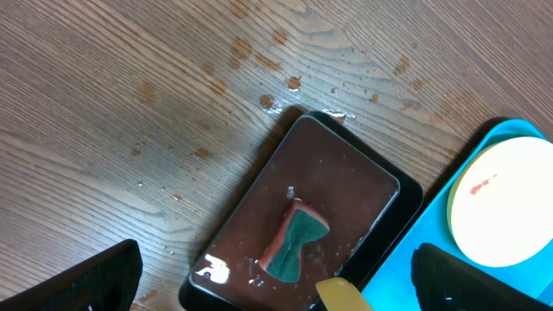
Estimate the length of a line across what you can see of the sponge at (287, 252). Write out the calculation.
Real size ~ 9.4 cm
Edges: (273, 276), (314, 209)
Size in the image = sqrt((314 - 273)**2 + (276 - 209)**2) = 79 px
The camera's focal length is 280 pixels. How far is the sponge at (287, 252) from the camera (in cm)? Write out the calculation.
Distance from the camera = focal length * real size / size in the image = 280 * 9.4 / 79 = 33.3 cm
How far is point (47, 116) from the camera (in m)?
0.286
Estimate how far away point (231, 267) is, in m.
0.351
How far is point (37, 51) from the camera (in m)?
0.273
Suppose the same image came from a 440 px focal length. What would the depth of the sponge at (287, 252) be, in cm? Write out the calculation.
Distance from the camera = focal length * real size / size in the image = 440 * 9.4 / 79 = 52.4 cm
